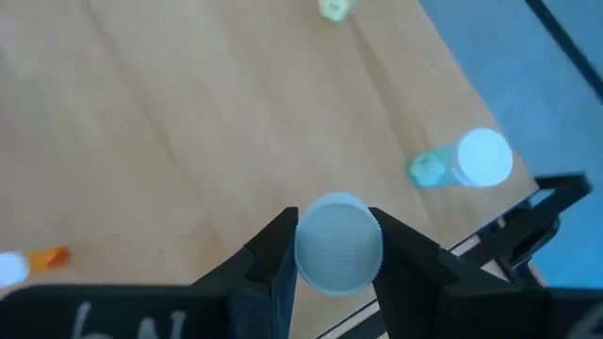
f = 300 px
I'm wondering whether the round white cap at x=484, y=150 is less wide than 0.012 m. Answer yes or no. no
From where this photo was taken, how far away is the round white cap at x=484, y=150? 13.8 cm.
